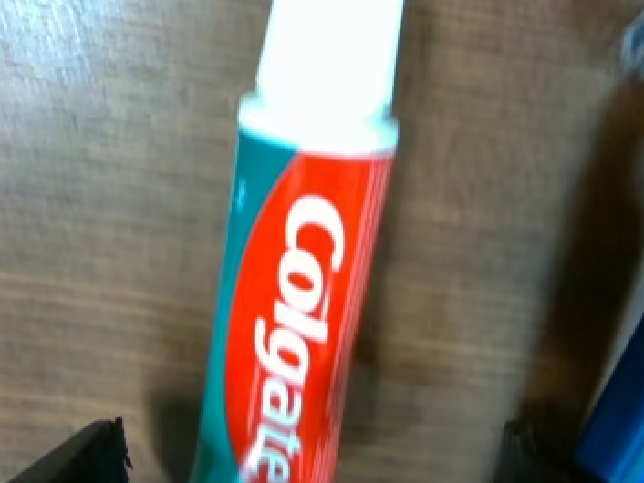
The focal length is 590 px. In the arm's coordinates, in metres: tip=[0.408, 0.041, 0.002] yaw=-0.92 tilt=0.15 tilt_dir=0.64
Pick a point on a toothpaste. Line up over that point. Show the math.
Toothpaste: at (305, 305)
Going straight down, the gripper lands at: (311, 449)
Gap right in the image ≈ -0.001 m
Gap up in the image ≈ 0.028 m
Image right, in the arm's axes = (cos(yaw), sin(yaw)) = (cos(-0.92), sin(-0.92)) = (0.606, -0.796)
Image up, in the arm's axes = (-sin(yaw), cos(yaw)) = (0.796, 0.606)
Move = gap right × image right + gap up × image up = -0.001 × (0.606, -0.796) + 0.028 × (0.796, 0.606) = (0.022, 0.018) m
New position = tip + move = (0.408, 0.041) + (0.022, 0.018) = (0.430, 0.059) m
Length of the move = √(0.022² + 0.018²) = 0.028 m
Lined up to begin with (within 0.02 m)? 0.028 ≥ 0.02, so no
